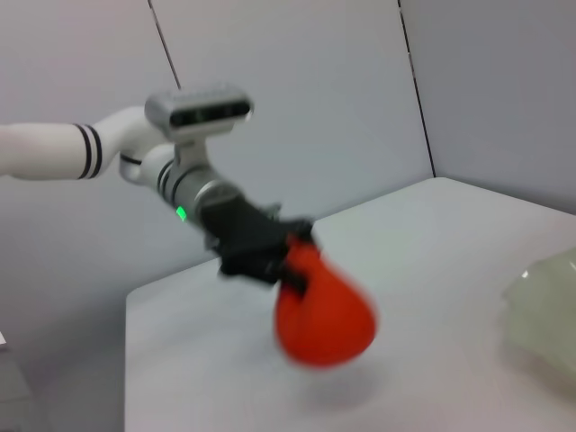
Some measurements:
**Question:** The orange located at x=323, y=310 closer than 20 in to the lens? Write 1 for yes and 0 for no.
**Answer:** 1

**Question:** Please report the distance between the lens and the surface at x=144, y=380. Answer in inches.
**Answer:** 25 in.

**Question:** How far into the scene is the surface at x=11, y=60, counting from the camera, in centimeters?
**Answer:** 78 cm.

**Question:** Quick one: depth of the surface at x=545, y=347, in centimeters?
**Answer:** 44 cm.

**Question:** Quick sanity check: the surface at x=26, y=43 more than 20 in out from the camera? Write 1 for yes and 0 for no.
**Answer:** 1

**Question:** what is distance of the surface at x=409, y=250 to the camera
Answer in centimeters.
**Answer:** 76 cm.

